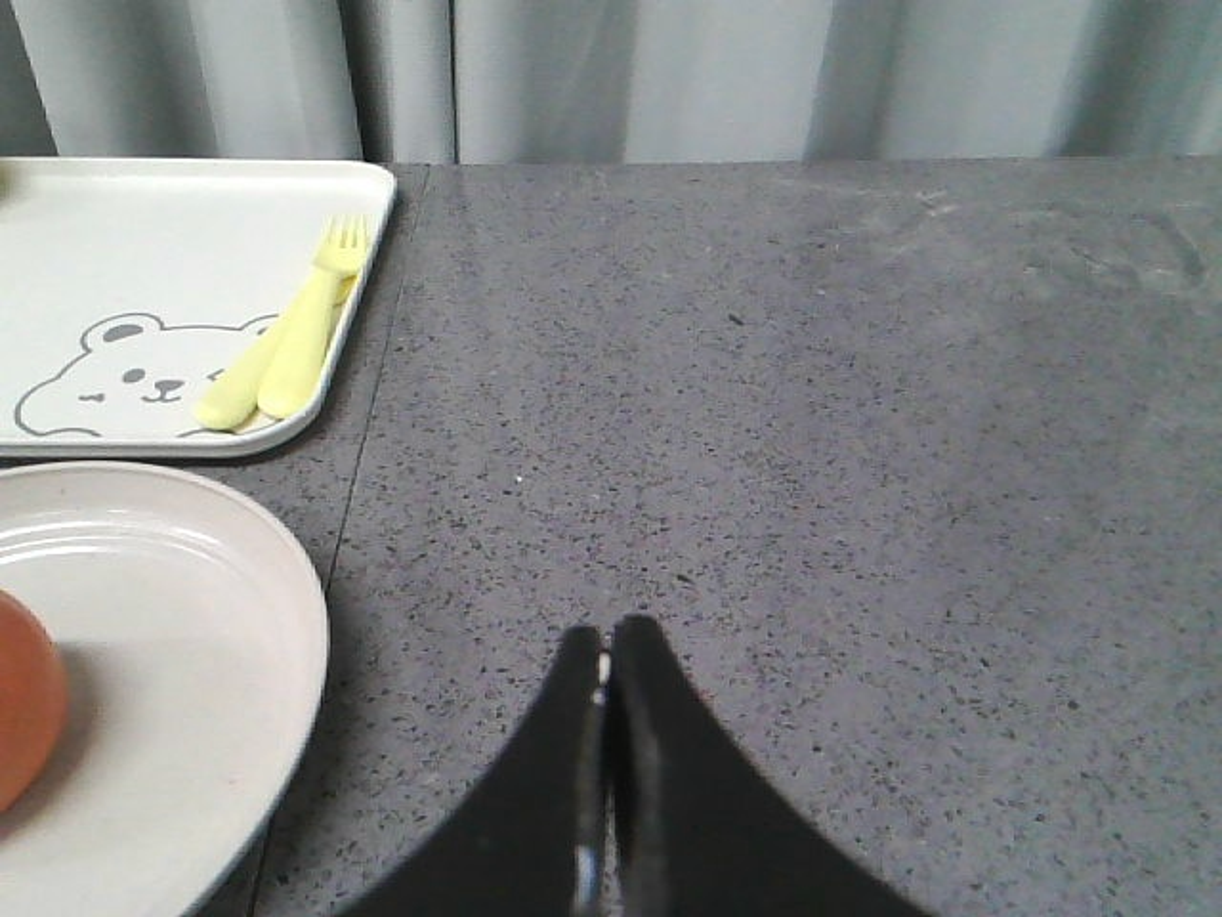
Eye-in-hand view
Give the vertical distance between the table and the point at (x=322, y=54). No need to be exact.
6 cm
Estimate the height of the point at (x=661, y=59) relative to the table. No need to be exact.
6 cm
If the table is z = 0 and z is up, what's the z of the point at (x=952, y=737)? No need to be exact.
0 cm
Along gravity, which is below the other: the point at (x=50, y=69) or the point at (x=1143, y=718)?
The point at (x=1143, y=718)
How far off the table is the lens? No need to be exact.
25 cm
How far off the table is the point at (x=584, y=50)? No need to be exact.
6 cm
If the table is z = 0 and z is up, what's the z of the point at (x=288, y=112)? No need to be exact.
3 cm
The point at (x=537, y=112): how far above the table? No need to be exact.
3 cm
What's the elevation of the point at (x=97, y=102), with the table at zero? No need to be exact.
3 cm
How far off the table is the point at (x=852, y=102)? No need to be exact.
3 cm
